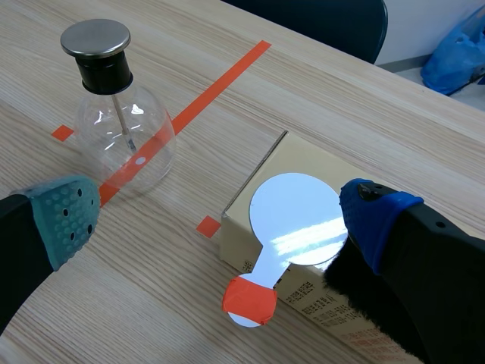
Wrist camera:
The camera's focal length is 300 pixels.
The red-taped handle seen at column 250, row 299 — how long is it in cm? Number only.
3.1
